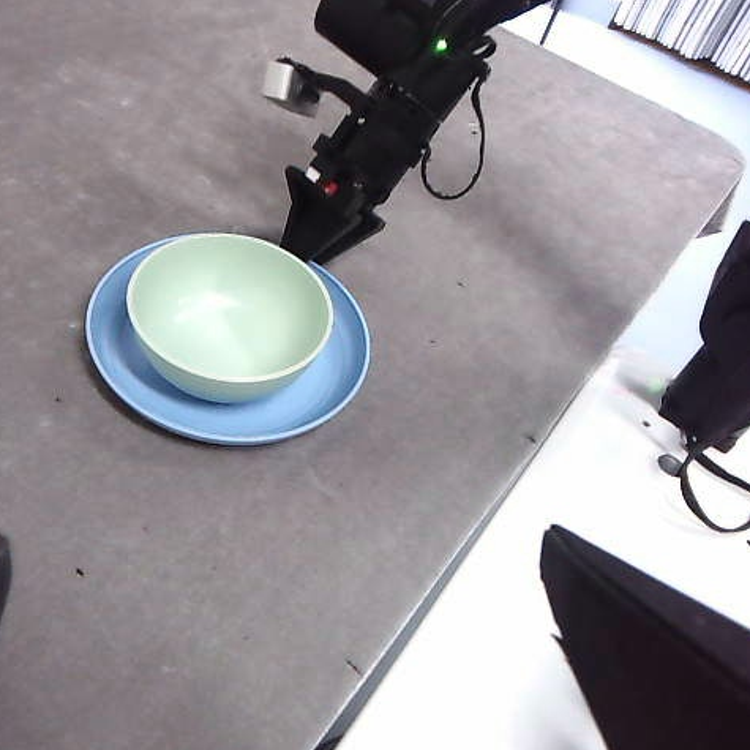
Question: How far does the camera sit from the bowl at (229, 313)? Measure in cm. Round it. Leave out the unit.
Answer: 53

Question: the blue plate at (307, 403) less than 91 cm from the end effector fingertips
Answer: yes

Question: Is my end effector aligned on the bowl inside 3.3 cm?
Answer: no

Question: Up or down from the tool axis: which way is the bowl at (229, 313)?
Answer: down

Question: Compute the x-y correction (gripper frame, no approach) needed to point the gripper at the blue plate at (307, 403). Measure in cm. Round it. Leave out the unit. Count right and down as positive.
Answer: 2, 12

